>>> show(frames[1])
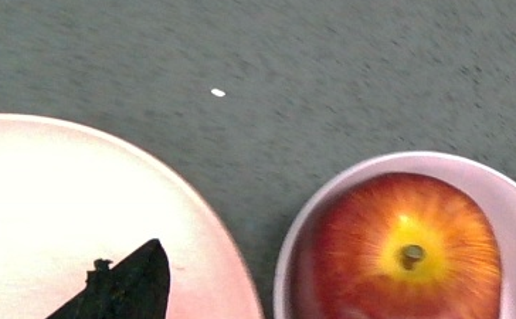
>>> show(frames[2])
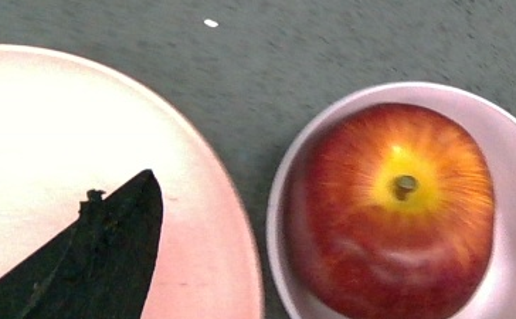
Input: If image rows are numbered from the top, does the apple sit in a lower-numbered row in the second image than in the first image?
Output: Yes.
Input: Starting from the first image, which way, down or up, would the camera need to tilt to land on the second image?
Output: Down.
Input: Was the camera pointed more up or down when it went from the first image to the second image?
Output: Down.
